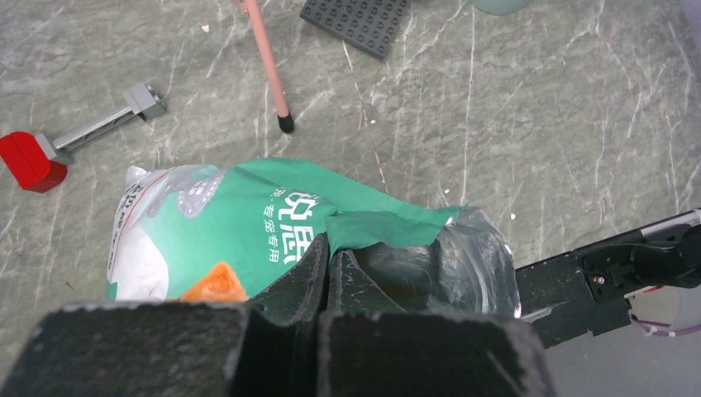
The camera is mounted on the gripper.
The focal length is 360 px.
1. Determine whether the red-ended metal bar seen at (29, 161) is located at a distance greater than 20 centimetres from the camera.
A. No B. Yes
B. Yes
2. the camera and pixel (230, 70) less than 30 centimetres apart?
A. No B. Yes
A. No
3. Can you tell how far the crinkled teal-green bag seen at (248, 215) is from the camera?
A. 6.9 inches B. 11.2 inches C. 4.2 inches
A. 6.9 inches
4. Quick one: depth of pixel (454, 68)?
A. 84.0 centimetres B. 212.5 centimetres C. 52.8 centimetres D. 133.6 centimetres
C. 52.8 centimetres
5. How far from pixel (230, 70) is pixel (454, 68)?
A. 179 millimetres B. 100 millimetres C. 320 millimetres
C. 320 millimetres
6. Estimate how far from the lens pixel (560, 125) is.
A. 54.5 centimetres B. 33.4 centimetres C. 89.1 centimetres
A. 54.5 centimetres
